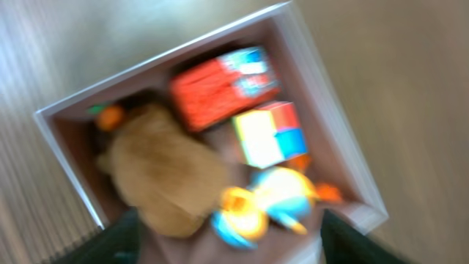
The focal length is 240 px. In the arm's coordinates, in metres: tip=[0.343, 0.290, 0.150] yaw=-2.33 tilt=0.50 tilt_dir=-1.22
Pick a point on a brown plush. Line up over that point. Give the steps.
Brown plush: pixel (170, 172)
Where the gripper would land: (204, 177)
Offset right in the image ≈ -0.025 m
Offset up in the image ≈ 0.005 m
Image right, in the arm's axes = (cos(yaw), sin(yaw)) = (cos(-2.33), sin(-2.33)) = (-0.688, -0.725)
Image up, in the arm's axes = (-sin(yaw), cos(yaw)) = (0.725, -0.688)
Move = offset right · image right + offset up · image up = -0.025 · (-0.688, -0.725) + 0.005 · (0.725, -0.688) = (0.021, 0.015) m
Goal = tip + move = (0.343, 0.290) + (0.021, 0.015) = (0.364, 0.305) m
Length of the move = √(0.021² + 0.015²) = 0.026 m
Lined up to begin with (within 0.02 m)? 0.026 ≥ 0.02, so no
